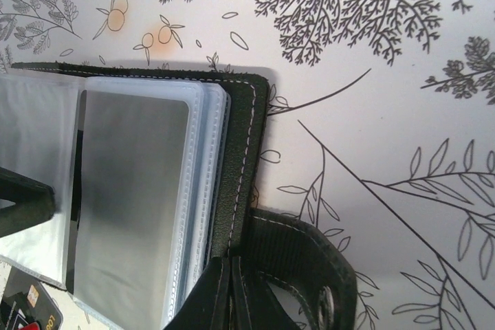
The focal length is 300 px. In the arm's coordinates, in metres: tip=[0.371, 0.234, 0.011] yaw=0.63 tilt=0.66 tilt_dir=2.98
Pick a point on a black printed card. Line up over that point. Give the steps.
Black printed card: at (28, 311)
Going straight down, the gripper lands at: (240, 269)
Gap right in the image ≈ -0.139 m
Gap up in the image ≈ -0.047 m
Image right, in the arm's axes = (cos(yaw), sin(yaw)) = (cos(0.63), sin(0.63)) = (0.808, 0.589)
Image up, in the arm's axes = (-sin(yaw), cos(yaw)) = (-0.589, 0.808)
Move = gap right × image right + gap up × image up = -0.139 × (0.808, 0.589) + (-0.047) × (-0.589, 0.808) = (-0.085, -0.120) m
Goal = tip + move = (0.371, 0.234) + (-0.085, -0.120) = (0.286, 0.114) m
Distance to move = √((-0.085)² + (-0.120)²) = 0.147 m
Lined up to begin with (within 0.02 m)? 0.147 ≥ 0.02, so no
